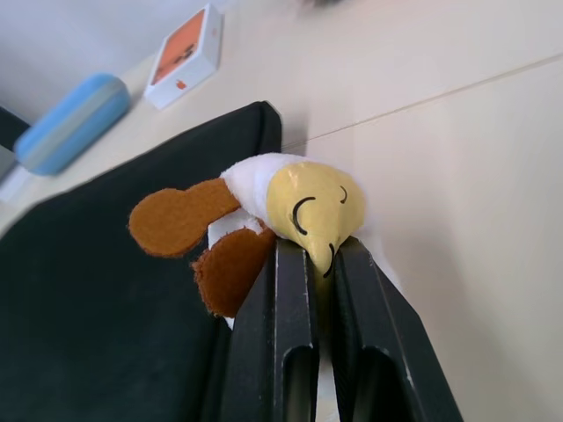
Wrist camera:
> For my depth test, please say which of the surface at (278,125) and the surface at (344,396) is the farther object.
surface at (278,125)
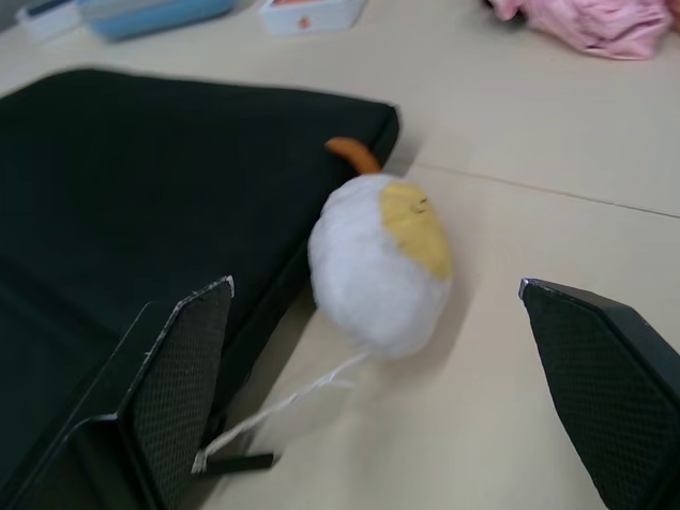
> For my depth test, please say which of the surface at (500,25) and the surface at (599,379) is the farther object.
surface at (500,25)
